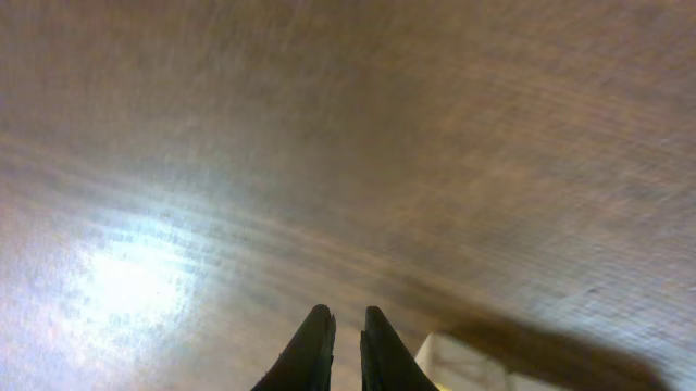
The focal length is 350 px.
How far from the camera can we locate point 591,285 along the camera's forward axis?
0.378 ft

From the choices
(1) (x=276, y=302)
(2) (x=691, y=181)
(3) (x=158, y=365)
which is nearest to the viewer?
(2) (x=691, y=181)

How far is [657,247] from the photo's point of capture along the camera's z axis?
0.109 metres

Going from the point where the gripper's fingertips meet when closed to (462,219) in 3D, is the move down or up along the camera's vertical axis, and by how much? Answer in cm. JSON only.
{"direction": "up", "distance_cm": 2.6}

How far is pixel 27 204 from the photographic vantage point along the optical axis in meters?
0.179

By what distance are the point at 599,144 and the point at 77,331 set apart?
247 mm

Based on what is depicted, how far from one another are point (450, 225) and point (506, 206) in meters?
0.019

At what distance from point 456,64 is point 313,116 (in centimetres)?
5.3

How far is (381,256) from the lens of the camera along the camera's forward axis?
5.24 inches

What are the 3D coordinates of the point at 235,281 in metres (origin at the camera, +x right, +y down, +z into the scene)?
(-0.047, 0.038, 0.152)

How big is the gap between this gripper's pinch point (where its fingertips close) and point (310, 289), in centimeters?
5.0

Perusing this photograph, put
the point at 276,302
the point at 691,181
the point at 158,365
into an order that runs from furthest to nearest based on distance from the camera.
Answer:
1. the point at 158,365
2. the point at 276,302
3. the point at 691,181

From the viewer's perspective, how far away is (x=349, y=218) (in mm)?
134

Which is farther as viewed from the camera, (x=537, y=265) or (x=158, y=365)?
(x=158, y=365)

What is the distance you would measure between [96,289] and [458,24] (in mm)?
201

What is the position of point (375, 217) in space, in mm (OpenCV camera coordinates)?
(11, 9, 131)

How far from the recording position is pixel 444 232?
12.5 cm

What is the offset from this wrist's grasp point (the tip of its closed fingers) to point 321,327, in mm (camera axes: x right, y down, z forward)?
(-5, -5, -17)

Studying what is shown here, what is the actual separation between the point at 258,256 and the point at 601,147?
0.423 ft

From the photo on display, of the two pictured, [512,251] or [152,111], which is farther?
[152,111]

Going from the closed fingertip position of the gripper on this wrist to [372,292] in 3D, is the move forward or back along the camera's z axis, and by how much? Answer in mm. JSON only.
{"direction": "forward", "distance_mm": 41}

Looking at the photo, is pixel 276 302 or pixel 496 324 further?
pixel 276 302

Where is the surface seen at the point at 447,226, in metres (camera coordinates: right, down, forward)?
(0.036, 0.011, 0.125)

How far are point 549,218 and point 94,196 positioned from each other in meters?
0.194

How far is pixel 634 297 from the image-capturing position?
0.112 metres

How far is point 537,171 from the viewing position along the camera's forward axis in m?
0.115

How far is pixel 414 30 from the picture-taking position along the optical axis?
118 millimetres
